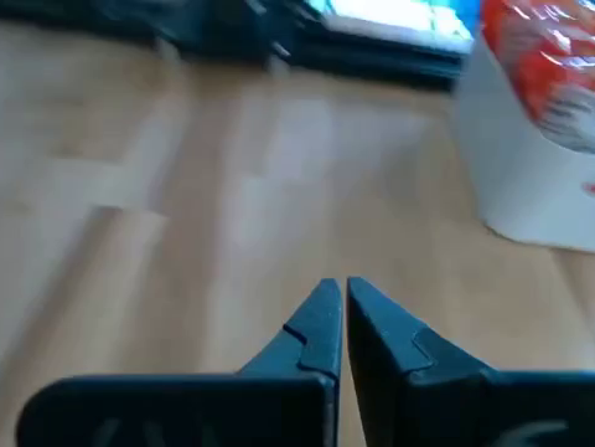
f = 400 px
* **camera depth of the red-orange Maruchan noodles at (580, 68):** 9.1 in.
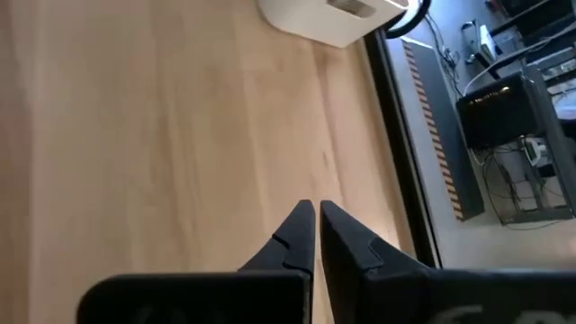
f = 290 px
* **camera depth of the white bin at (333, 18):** 11.1 in.
